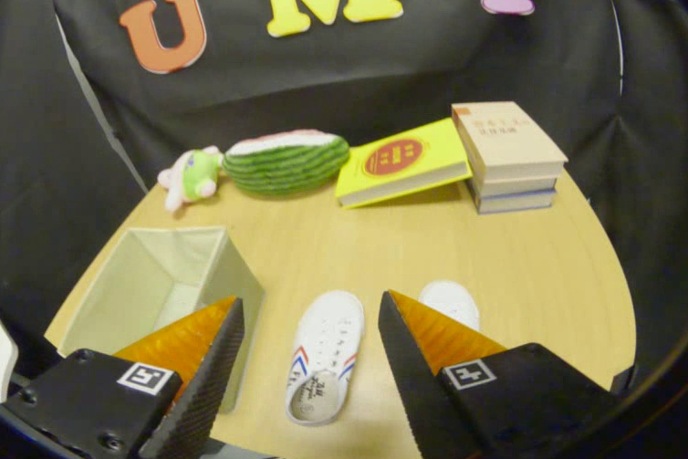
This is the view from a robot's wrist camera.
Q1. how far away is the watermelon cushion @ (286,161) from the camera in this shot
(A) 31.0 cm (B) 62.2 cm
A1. (B) 62.2 cm

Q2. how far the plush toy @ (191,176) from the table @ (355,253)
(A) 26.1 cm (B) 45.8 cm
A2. (B) 45.8 cm

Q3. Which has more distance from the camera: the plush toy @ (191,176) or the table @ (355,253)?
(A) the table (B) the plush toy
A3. (B) the plush toy

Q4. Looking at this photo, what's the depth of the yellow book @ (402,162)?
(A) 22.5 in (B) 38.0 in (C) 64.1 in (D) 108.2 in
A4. (A) 22.5 in

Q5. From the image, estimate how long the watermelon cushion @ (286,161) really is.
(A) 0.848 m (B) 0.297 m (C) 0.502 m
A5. (B) 0.297 m

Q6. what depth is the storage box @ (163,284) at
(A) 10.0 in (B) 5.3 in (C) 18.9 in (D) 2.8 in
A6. (C) 18.9 in

